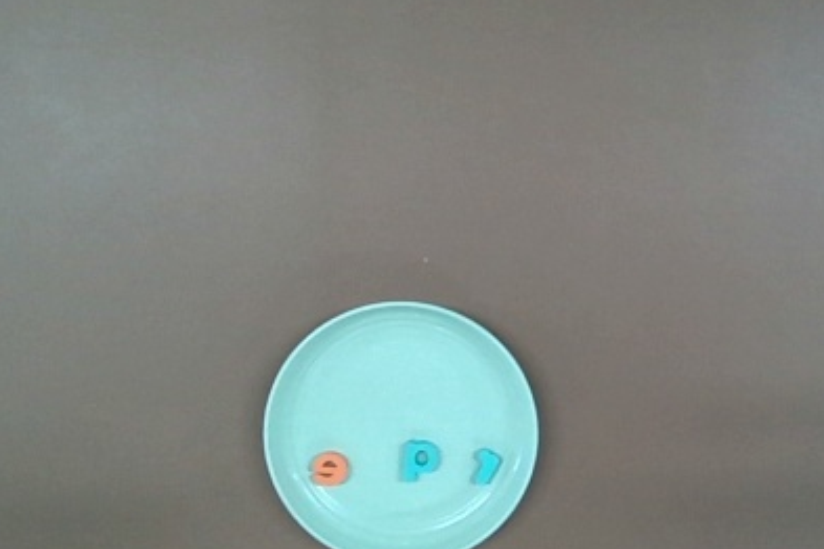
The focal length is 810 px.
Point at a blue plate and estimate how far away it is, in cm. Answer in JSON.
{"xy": [403, 430], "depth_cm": 61.3}
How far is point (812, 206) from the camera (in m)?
0.609
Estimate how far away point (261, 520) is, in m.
0.620
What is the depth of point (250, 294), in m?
0.599
